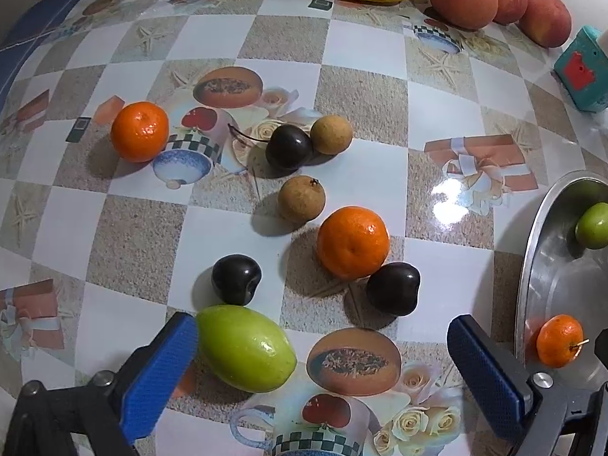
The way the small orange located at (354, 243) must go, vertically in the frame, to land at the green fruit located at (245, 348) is down.
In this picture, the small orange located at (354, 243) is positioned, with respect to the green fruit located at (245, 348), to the right.
